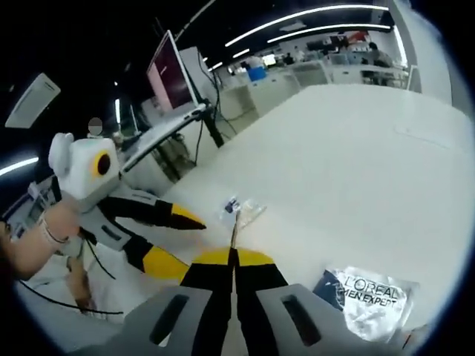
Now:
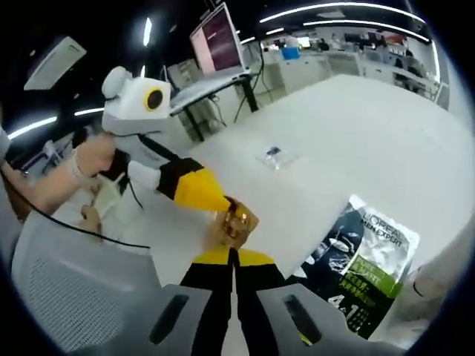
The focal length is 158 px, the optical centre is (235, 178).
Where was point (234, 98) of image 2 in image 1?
[205, 129]
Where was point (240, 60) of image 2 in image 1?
[191, 95]
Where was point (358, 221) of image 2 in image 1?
[338, 294]
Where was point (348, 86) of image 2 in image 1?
[317, 99]
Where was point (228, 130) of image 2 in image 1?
[188, 177]
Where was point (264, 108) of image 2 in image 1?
[227, 144]
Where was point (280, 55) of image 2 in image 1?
[247, 77]
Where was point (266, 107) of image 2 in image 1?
[229, 143]
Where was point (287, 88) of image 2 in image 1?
[258, 110]
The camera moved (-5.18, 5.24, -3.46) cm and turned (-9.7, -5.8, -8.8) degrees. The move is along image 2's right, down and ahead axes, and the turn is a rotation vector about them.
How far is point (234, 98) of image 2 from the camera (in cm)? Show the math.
Same point in image 1: (205, 129)
Lens distortion: too large to triangulate
Depth by eye ≈ 171.4 cm
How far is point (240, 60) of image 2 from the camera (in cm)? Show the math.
Same point in image 1: (191, 95)
Lens distortion: too large to triangulate
Depth by eye ≈ 34.8 cm
